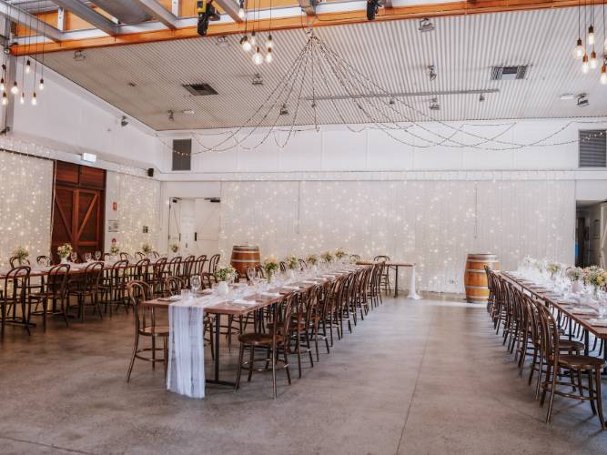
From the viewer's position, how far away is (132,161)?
39.6 feet

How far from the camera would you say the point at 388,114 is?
36.2 ft

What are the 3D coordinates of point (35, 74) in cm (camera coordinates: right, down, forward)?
(-488, -279, 862)

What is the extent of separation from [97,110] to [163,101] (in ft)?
5.11

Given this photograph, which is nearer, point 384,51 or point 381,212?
point 384,51

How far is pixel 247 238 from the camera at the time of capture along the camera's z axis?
41.8 feet

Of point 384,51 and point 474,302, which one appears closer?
point 384,51

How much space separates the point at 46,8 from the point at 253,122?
17.6ft

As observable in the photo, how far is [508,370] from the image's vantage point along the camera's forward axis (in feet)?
16.4

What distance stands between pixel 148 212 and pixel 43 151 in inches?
152

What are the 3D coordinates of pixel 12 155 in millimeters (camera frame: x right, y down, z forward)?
(-5231, -1300, 8513)

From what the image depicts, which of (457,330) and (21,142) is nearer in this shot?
(457,330)

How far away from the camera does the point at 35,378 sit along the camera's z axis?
14.2 feet

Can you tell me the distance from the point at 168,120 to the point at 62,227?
152 inches

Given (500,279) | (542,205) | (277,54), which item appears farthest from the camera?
(542,205)

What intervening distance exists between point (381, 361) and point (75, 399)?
3.04 meters

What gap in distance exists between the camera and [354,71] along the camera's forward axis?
8449mm

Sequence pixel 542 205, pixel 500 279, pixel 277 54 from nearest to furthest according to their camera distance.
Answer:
1. pixel 500 279
2. pixel 277 54
3. pixel 542 205

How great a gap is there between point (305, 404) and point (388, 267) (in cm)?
804

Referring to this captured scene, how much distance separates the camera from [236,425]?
3.41 m

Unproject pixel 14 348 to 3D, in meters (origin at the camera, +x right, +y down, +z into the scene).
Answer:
(-3.28, 1.37, 5.37)

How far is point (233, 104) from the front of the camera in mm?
10552

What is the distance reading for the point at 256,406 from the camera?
3798 millimetres
